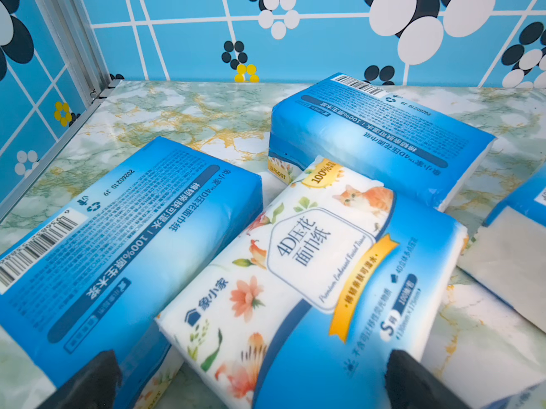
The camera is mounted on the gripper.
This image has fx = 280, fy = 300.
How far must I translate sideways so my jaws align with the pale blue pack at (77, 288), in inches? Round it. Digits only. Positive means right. -3
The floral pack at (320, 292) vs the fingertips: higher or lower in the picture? higher
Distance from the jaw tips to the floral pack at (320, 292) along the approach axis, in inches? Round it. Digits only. 1
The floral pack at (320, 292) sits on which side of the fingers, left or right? right
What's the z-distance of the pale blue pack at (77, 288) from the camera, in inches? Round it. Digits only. 5
